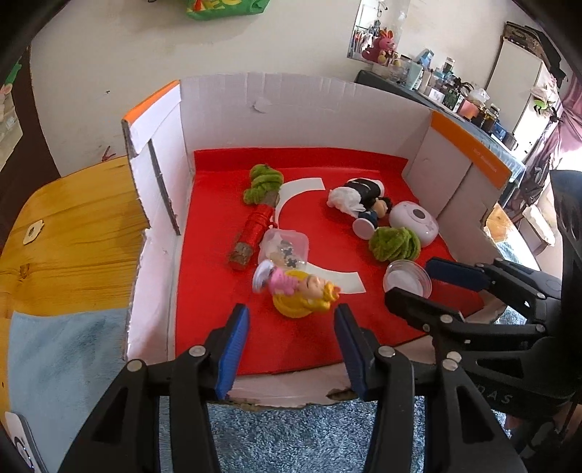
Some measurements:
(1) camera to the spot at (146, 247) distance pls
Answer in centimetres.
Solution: 11.2
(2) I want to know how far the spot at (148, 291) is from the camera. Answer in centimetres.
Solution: 10.8
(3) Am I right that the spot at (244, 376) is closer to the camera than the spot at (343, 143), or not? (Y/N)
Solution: Y
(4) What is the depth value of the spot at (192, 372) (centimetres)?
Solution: 6.3
